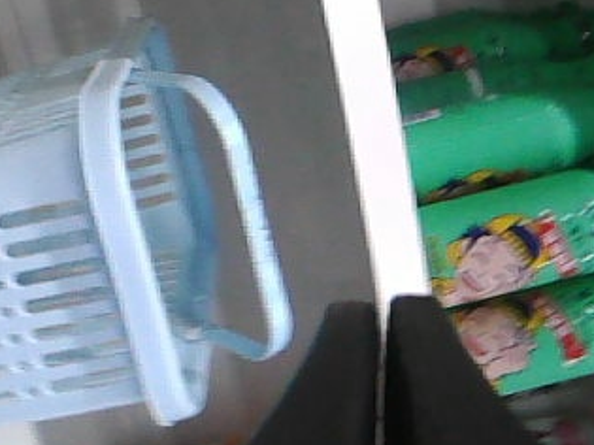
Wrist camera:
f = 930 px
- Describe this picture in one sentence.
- A light blue plastic basket with a handle sits on a grey surface, next to a white divider and a row of green bottles with a cartoon face on them, with dark gripper fingers at the bottom edge.
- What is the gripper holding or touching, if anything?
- Nothing that can be seen
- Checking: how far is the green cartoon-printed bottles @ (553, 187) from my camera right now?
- Around 56.9 centimeters
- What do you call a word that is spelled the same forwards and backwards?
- A word that reads the same in both directions is called a palindrome.
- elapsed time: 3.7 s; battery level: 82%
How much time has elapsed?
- 3.7 s
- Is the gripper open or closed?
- The gripper looks closed, or very nearly so, with its two dark fingers side by side.
